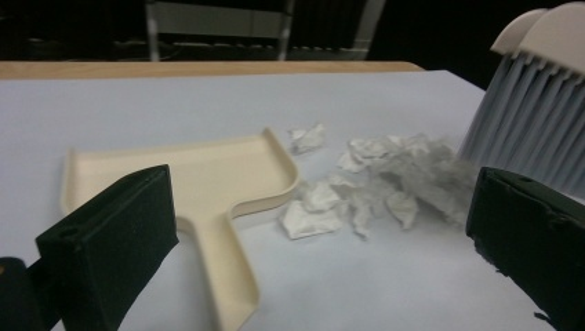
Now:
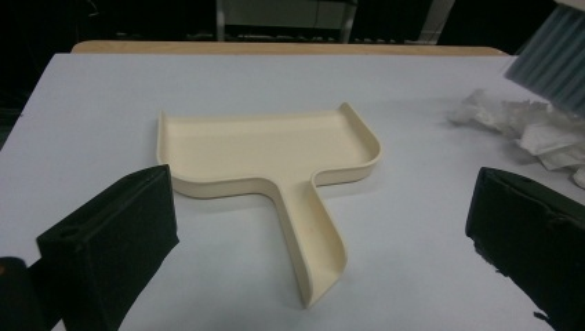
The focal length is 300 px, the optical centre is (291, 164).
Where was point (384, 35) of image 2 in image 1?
[321, 43]
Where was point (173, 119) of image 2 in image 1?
[84, 154]
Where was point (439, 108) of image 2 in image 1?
[357, 126]
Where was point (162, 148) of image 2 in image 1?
[69, 190]
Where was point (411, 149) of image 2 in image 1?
[329, 170]
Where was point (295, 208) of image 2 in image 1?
[213, 243]
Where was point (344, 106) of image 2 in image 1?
[266, 131]
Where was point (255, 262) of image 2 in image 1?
[169, 305]
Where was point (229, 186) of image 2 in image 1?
hidden
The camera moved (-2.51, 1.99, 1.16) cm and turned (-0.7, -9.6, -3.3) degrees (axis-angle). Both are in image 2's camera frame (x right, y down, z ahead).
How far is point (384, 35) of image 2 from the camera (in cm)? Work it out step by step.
Match in image 1: (321, 43)
Lens distortion: small
With the camera's turn undone = (321, 43) rotated by (0.7, 9.6, 3.3) degrees = (381, 38)
Parallax in x = 381 − 384 = -3 px, too small to triangulate
Estimated depth ≈ 226.8 cm
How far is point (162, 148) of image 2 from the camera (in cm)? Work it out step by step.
Match in image 1: (69, 190)
Lens distortion: small
With the camera's turn undone = (69, 190) rotated by (0.7, 9.6, 3.3) degrees = (138, 174)
Parallax in y = 174 − 148 = 26 px
Pixels from centre = 174 − 164 = 10 px
Depth = (focal length × move down − pixels from centre × move ahead) ÷ parallax = (300 × 1.99 − 10 × 1.16) ÷ 26 = (597 − 11.6) ÷ 26 = 585.4 ÷ 26 = 22.5 cm
